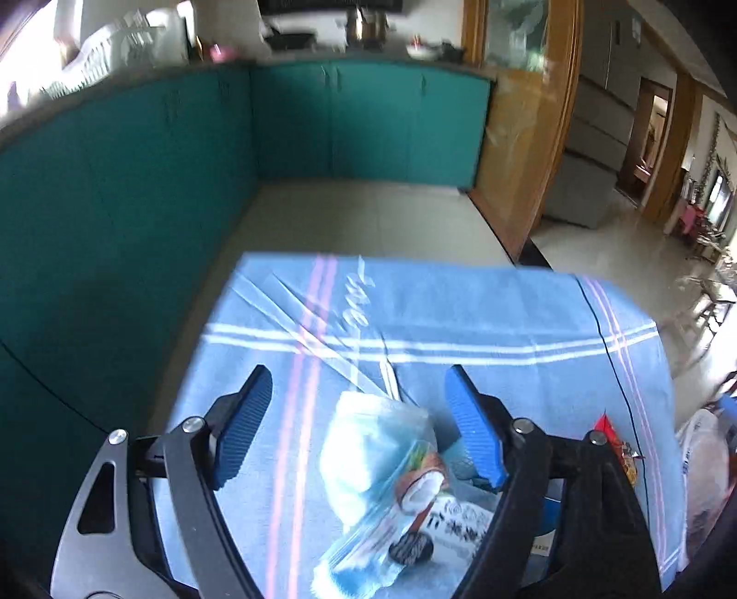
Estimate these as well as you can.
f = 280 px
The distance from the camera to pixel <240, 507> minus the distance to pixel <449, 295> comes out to -15 cm.
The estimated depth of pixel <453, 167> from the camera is 148 cm.
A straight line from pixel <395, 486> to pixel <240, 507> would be 11 cm long.
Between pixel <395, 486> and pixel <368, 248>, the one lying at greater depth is pixel <368, 248>.
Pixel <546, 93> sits 72 cm from the camera.
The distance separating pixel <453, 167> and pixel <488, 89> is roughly 54 cm.
